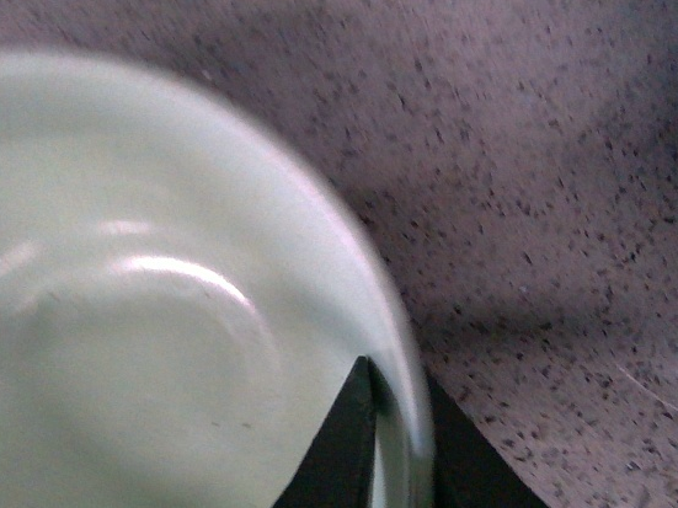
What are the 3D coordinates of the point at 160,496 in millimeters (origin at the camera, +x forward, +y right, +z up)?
(120, -45, -61)

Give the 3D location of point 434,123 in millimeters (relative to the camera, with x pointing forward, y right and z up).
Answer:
(128, 25, 34)

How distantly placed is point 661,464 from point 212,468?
4.34 inches

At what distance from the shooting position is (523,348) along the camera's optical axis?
0.123m

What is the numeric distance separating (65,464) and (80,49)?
112 mm

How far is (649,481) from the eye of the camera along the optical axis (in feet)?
0.389

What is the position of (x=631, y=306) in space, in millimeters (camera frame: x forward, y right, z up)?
(121, 73, -13)

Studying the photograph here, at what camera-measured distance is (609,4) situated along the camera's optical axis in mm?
126

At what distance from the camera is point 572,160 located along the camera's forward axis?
0.408ft

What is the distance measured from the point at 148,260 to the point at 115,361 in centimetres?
2.7

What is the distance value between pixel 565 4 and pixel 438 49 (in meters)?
0.034

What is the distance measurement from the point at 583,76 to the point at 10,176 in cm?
14.2

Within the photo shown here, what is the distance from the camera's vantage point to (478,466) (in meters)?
0.068

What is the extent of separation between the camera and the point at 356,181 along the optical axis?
0.128 m

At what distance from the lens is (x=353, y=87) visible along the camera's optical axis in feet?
0.426

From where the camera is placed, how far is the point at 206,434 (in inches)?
4.76

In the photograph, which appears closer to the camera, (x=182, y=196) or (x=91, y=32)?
(x=182, y=196)

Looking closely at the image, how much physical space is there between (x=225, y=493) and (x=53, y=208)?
0.270ft

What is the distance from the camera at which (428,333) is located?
0.408 feet
